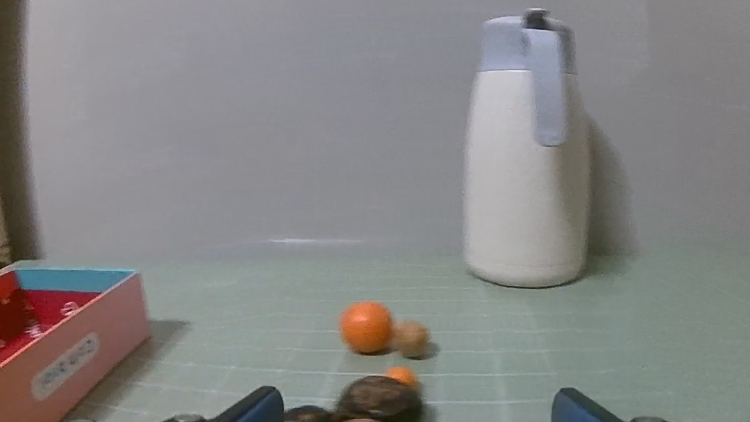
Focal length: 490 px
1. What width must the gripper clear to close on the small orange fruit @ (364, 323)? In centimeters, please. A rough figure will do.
Roughly 4 cm
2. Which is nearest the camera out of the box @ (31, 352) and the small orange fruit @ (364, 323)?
The box
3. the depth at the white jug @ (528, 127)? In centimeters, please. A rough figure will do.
Roughly 43 cm
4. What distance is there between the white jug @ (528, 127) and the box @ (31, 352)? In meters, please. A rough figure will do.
Roughly 0.44 m
